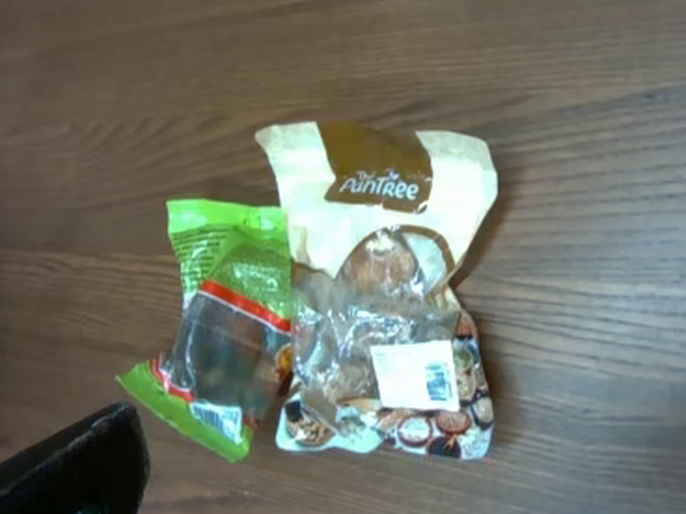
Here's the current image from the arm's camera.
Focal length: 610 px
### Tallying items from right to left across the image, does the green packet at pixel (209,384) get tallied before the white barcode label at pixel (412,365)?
No

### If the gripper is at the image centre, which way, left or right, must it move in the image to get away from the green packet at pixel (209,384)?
Right

